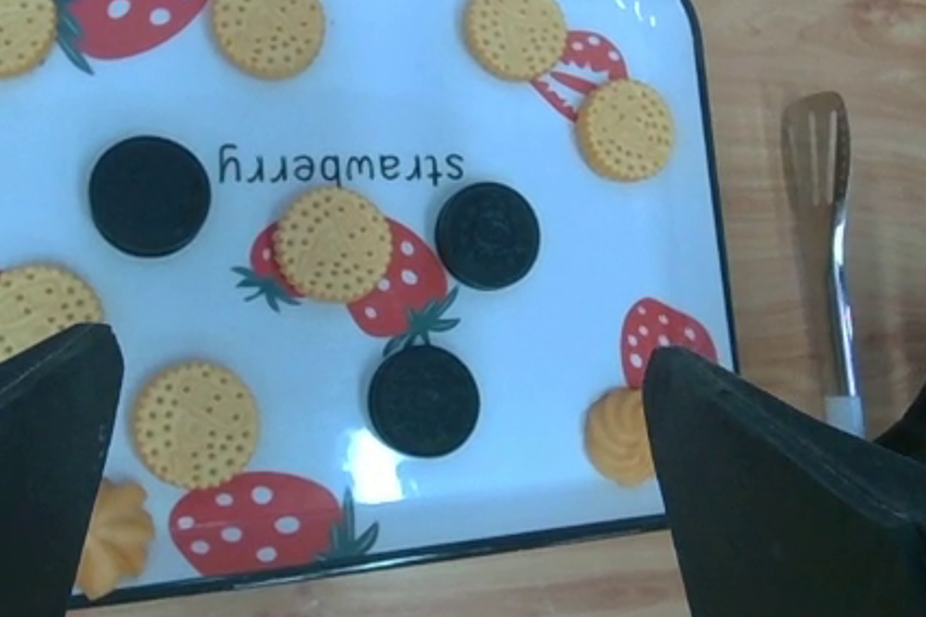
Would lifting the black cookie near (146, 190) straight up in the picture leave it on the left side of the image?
Yes
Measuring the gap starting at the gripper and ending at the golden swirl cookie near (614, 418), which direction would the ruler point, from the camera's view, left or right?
Right
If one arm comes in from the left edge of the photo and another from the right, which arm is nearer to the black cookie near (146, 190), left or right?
Left
